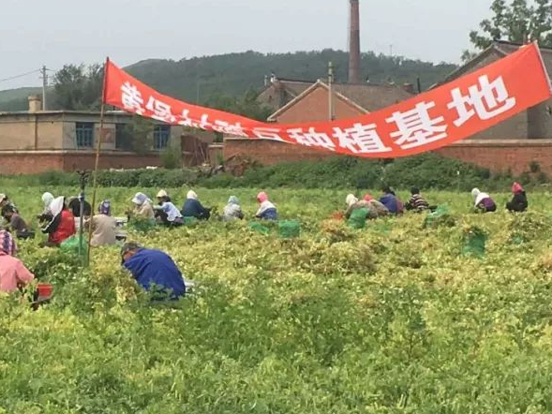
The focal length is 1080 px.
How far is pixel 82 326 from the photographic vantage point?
30.8 ft

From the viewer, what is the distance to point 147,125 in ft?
198

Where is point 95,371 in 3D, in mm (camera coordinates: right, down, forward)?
(-1261, 1148, 7488)

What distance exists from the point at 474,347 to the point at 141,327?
275cm

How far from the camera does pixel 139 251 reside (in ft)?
36.9

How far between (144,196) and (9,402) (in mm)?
15501

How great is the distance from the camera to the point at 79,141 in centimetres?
5806

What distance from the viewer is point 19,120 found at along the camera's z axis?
58.8 meters

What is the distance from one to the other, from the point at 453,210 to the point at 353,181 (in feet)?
53.2

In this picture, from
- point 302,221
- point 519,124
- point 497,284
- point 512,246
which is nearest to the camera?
point 497,284

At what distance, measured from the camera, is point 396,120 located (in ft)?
32.6

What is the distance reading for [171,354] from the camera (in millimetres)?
8187

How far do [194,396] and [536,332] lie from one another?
377 centimetres

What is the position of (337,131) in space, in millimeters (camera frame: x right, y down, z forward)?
(604, -739, 10644)

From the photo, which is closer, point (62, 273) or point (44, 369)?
point (44, 369)

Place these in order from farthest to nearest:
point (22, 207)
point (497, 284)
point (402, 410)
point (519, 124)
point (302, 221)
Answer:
point (519, 124), point (22, 207), point (302, 221), point (497, 284), point (402, 410)

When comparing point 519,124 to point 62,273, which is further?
point 519,124

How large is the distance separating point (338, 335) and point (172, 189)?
104 ft

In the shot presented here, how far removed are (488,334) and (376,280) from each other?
13.5ft

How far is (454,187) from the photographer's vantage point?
3771cm

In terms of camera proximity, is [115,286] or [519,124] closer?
[115,286]

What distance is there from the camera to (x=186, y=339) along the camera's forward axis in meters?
8.55

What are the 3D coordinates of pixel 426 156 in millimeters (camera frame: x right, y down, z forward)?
(5652, -1882, 40974)
